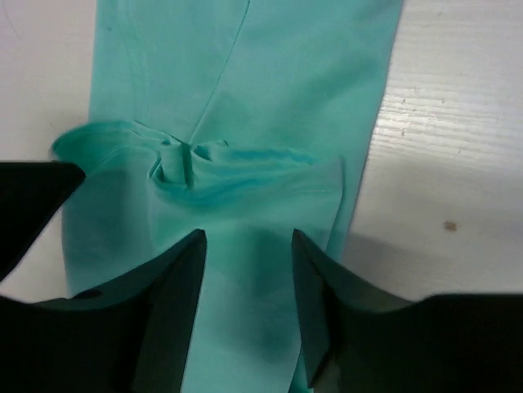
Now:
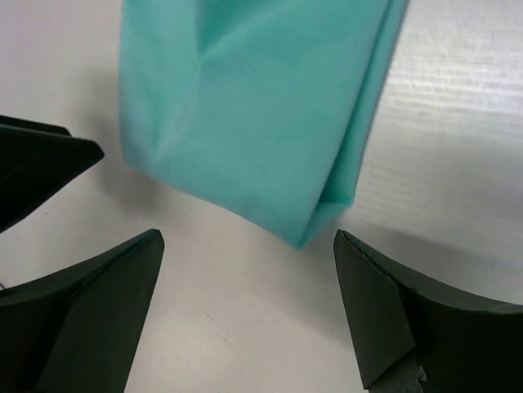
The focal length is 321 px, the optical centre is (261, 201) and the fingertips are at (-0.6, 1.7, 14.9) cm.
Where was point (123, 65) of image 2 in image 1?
[67, 234]
